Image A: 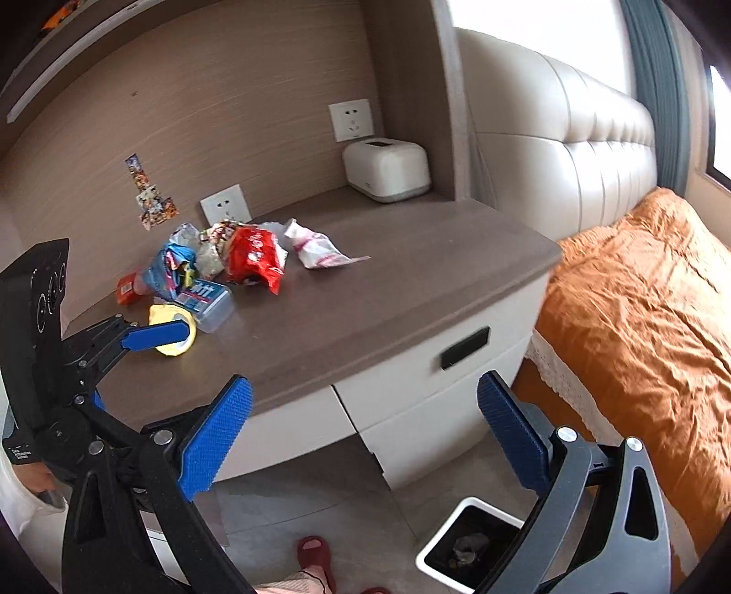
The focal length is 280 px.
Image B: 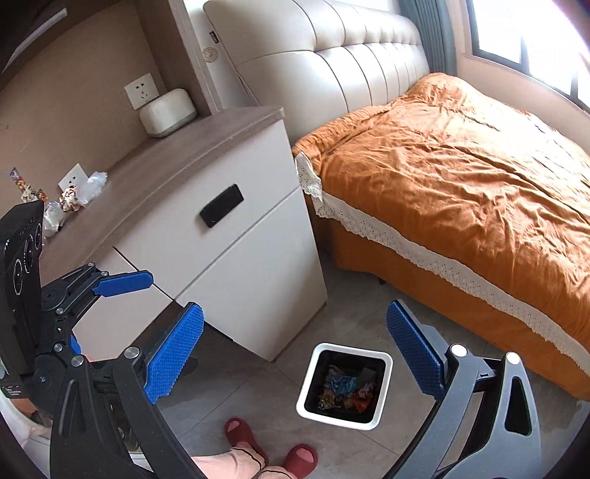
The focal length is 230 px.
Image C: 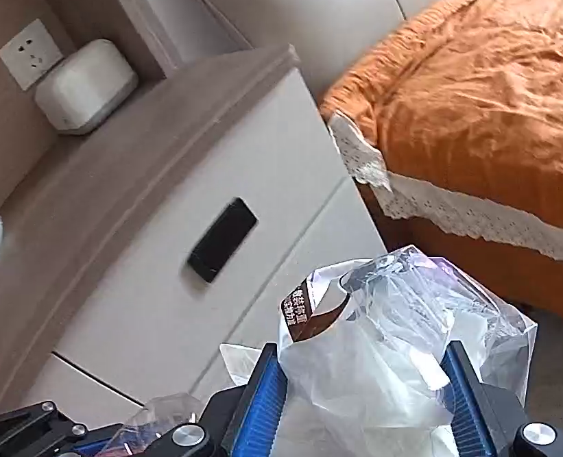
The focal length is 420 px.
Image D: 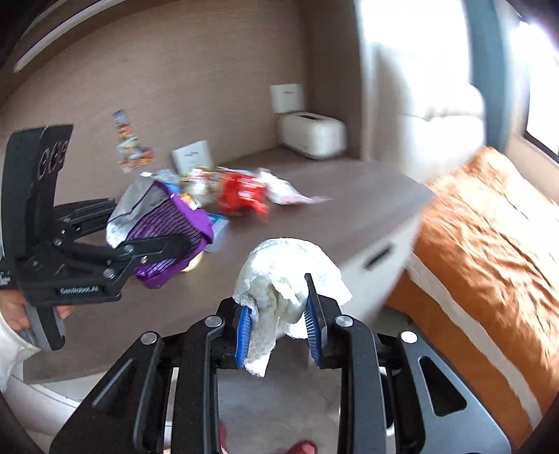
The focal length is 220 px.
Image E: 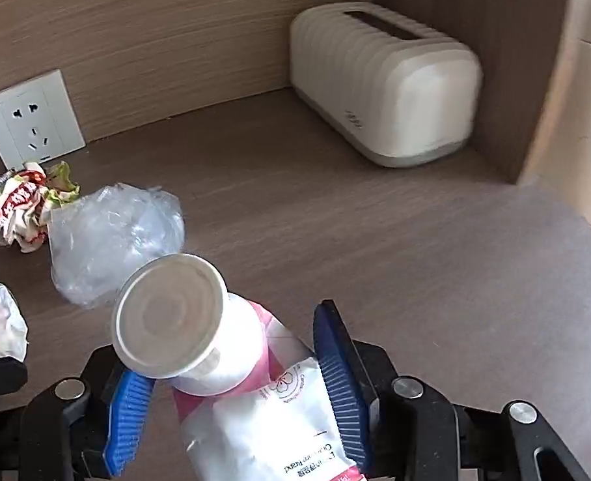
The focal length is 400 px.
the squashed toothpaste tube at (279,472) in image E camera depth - 10 cm
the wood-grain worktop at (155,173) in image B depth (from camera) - 27 cm
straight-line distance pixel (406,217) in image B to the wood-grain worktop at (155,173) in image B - 54 cm
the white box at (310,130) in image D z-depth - 46 cm
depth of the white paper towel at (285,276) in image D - 10 cm
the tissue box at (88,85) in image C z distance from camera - 48 cm
